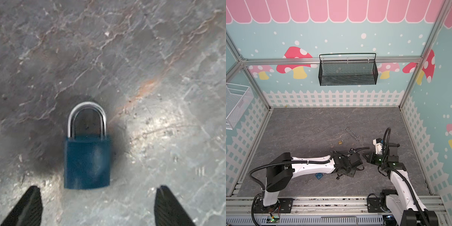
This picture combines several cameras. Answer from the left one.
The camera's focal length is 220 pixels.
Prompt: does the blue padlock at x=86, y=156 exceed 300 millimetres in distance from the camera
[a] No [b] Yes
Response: a

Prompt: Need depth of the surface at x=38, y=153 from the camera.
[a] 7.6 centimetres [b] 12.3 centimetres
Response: b

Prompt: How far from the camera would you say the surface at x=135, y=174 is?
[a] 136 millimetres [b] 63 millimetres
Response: a

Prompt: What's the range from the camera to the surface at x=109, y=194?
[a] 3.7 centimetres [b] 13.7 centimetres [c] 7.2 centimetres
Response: b

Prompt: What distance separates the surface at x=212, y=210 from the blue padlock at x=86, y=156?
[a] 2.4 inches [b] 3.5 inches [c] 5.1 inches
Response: b

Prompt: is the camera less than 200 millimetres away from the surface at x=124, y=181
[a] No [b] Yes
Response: b

